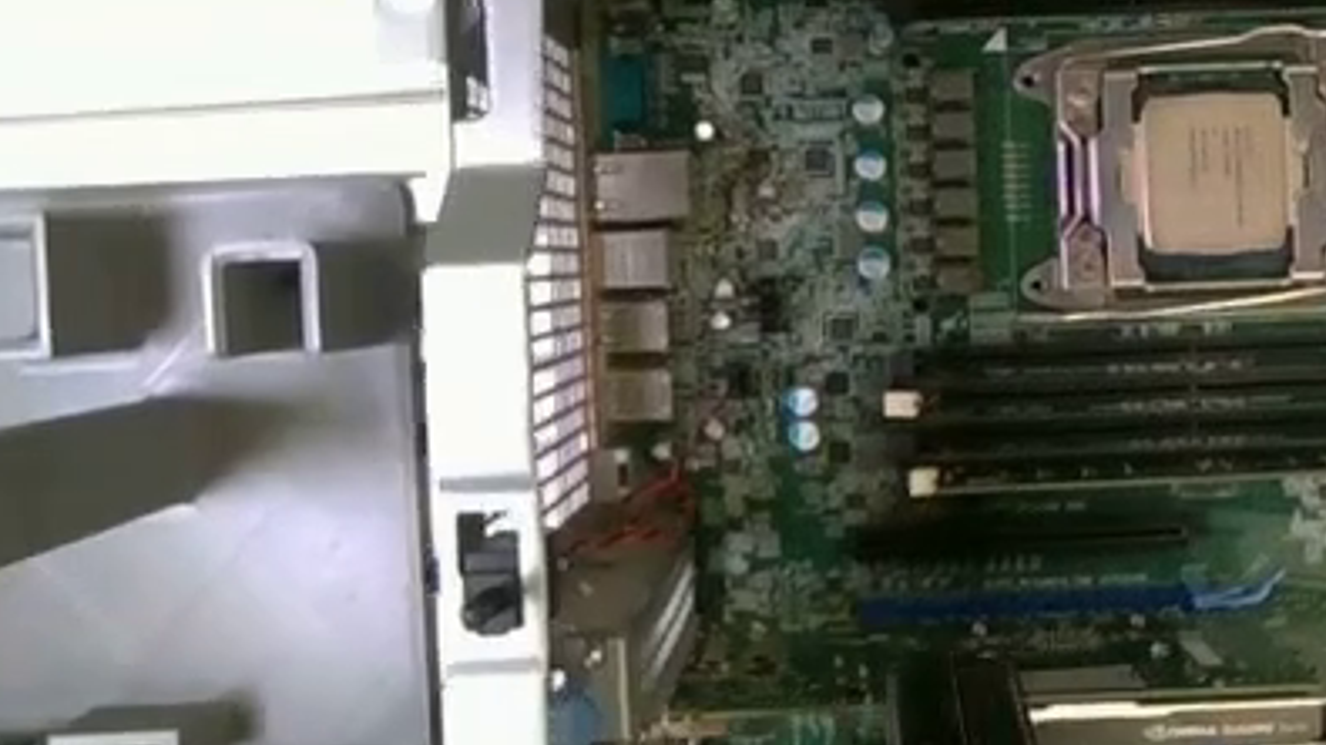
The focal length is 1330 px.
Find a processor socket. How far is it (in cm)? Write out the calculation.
Location: (1210, 149)
Edge pixels: (1200, 34), (1209, 312)
Apparent span = sqrt((1209 - 1200)^2 + (312 - 34)^2) = 278 px
Real span: about 7.5 cm
Depth = focal length * real span / apparent span = 1330 * 7.5 / 278 = 35.9 cm
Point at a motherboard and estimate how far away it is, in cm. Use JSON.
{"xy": [1166, 266], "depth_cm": 35.5}
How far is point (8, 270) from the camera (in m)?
0.37
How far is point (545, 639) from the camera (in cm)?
21.3
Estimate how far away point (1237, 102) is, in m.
0.35
